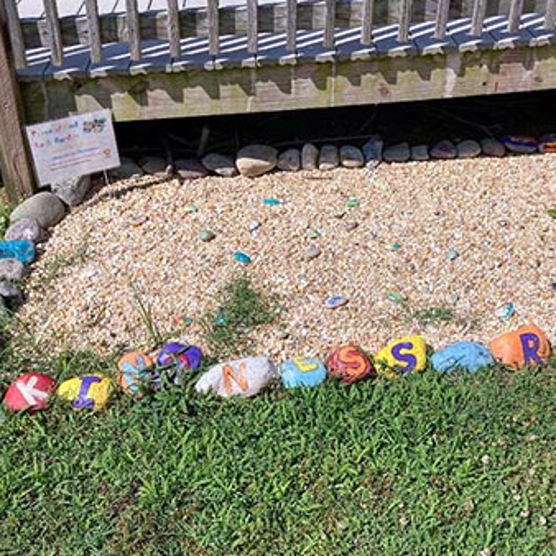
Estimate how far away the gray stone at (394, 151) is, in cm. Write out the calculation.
Edges: (382, 152), (410, 152)
True size: about 14.5 cm
Size in pixels = 410 - 382 = 28 px
Focal length: about 770 px
Depth = focal length * true size / size in pixels = 770 * 14.5 / 28 = 398.8 cm
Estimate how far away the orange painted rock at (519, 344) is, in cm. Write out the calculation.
Edges: (495, 359), (547, 338)
True size: about 21.1 cm
Size in pixels = sqrt((547 - 495)^2 + (359 - 338)^2) = 56 px
Depth = focal length * true size / size in pixels = 770 * 21.1 / 56 = 290.1 cm
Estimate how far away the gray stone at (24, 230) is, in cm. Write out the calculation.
Edges: (6, 230), (45, 235)
True size: about 17.6 cm
Size in pixels = sqrt((45 - 6)^2 + (235 - 230)^2) = 39 px
Depth = focal length * true size / size in pixels = 770 * 17.6 / 39 = 347.5 cm
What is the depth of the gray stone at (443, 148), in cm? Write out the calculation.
Edges: (429, 151), (456, 151)
True size: about 14.5 cm
Size in pixels = 456 - 429 = 27 px
Depth = focal length * true size / size in pixels = 770 * 14.5 / 27 = 413.5 cm
